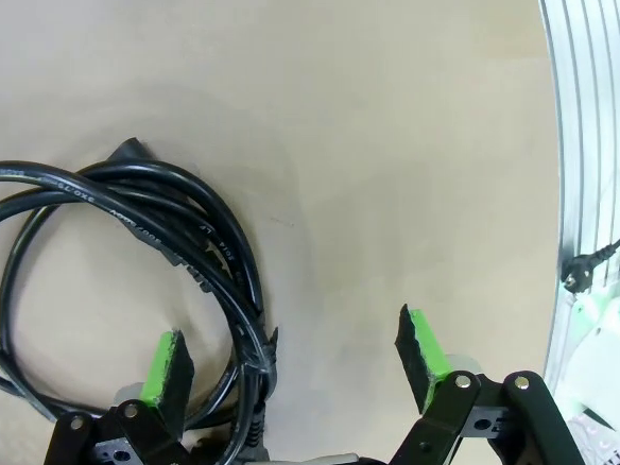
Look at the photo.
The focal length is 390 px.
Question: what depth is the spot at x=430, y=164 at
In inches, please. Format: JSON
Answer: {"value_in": 5.8}

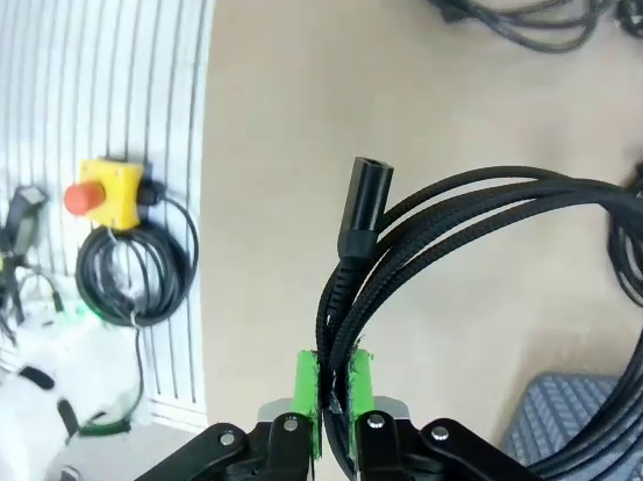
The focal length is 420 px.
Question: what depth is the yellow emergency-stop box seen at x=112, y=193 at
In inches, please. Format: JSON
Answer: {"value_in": 17.4}

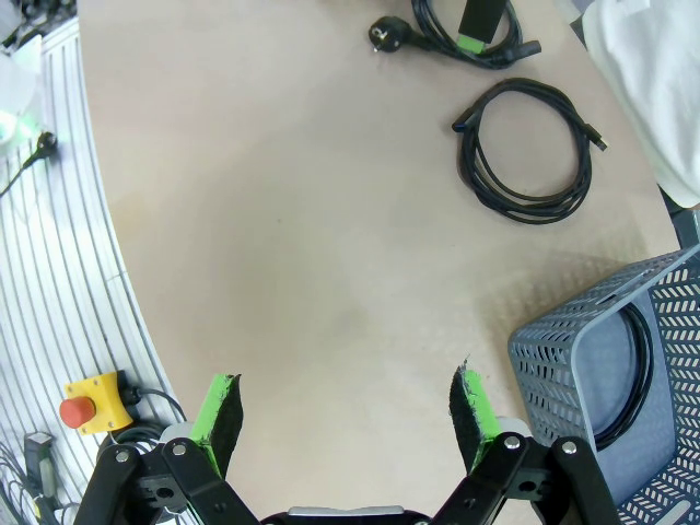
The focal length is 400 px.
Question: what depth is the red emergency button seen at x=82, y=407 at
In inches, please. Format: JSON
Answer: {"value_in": 15.0}

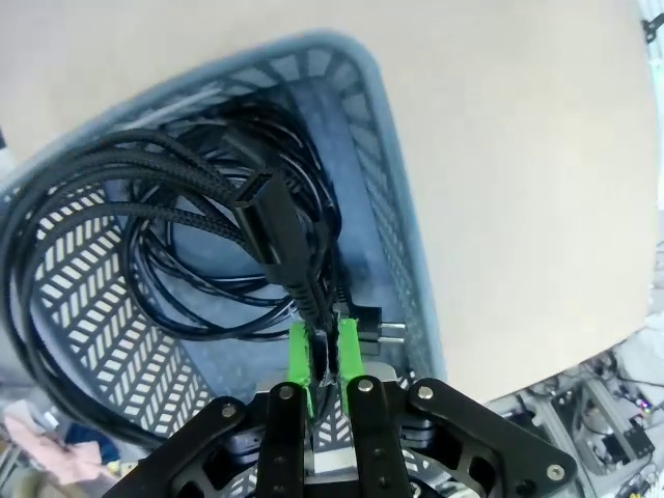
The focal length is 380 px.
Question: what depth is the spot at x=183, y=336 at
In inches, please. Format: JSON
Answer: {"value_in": 11.2}

